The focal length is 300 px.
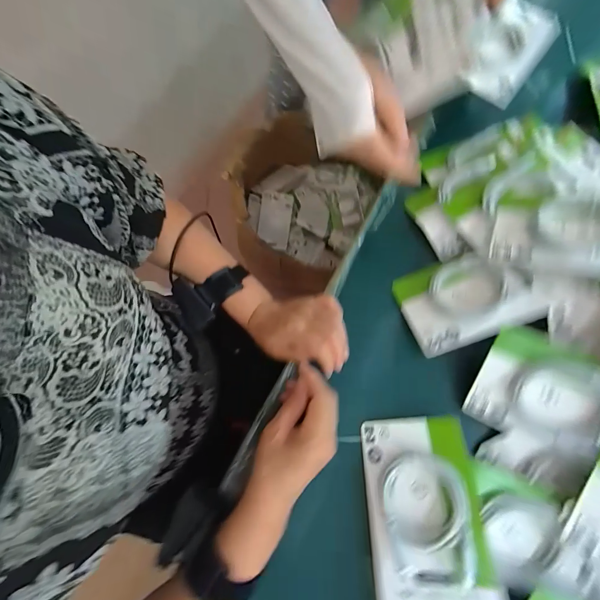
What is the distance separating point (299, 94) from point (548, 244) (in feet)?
2.761

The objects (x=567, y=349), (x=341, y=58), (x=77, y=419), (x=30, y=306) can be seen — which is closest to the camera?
(x=30, y=306)

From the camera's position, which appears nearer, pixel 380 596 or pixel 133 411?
pixel 133 411

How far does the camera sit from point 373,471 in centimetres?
31.7

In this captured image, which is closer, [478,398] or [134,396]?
[134,396]

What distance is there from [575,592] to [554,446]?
123 mm

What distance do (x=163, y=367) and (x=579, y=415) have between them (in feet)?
1.320

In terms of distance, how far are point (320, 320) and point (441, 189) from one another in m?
0.250

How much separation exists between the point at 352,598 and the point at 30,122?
27.29 inches

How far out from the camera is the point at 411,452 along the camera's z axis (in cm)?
30.9

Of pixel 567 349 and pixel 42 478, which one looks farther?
pixel 567 349

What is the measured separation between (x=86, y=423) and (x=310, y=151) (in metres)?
0.994

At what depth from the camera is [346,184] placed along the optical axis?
3.267 feet

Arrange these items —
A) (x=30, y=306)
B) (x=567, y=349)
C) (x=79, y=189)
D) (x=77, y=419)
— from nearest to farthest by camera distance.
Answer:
(x=30, y=306)
(x=77, y=419)
(x=79, y=189)
(x=567, y=349)

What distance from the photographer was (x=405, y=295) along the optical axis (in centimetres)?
37.0

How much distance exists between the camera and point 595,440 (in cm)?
27.7

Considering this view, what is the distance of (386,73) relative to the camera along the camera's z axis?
27.9 centimetres

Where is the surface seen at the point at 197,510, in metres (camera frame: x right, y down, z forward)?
(-0.097, 0.199, 0.282)

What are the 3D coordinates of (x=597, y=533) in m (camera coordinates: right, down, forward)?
(0.253, 0.198, 0.253)

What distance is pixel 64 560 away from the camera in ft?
0.572

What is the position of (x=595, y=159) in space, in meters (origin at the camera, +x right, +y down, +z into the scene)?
(0.352, -0.168, 0.356)

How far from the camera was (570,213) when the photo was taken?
1.068 feet

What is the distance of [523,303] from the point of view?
315mm
